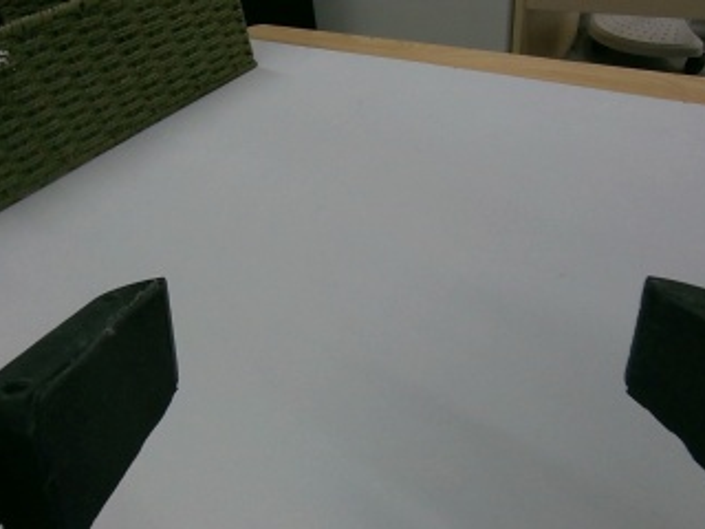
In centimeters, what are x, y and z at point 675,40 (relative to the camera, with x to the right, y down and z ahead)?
(105.3, -73.1, 154.3)

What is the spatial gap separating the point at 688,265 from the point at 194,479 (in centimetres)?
26.7

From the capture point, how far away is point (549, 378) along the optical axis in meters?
0.22

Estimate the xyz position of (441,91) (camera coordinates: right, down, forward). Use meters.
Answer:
(0.082, -0.159, 0.438)

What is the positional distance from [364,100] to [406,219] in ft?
0.60

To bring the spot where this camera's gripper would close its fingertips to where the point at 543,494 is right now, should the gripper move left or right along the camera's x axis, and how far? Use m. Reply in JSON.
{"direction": "right", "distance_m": 0.063}

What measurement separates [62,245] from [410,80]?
33.5 cm

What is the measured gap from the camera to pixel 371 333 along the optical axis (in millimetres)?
250

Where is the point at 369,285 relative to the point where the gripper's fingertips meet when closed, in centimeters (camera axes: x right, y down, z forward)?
(0.0, 0.6, 16.4)

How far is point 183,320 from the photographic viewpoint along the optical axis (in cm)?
27.8

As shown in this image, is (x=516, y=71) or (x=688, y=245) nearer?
(x=688, y=245)

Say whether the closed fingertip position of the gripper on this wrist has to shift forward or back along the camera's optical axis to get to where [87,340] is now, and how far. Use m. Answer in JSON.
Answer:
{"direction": "back", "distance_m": 0.044}

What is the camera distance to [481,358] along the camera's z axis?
0.23m

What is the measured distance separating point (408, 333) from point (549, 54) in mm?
1765

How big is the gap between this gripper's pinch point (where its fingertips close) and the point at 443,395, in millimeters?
123

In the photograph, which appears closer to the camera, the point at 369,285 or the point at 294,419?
the point at 294,419

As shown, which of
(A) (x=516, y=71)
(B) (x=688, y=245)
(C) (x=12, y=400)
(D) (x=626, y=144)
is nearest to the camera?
(C) (x=12, y=400)

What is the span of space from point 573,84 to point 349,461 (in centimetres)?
40.8

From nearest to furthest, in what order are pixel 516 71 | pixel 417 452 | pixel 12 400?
pixel 12 400 < pixel 417 452 < pixel 516 71

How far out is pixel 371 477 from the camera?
19.7cm

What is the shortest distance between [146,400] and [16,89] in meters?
0.41

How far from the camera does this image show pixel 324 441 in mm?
211

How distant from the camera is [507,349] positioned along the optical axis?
231 millimetres

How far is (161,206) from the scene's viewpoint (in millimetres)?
369

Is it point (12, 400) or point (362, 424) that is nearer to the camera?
point (12, 400)

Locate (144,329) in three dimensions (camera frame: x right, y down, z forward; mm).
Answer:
(-35, 11, 80)

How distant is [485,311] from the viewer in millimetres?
249
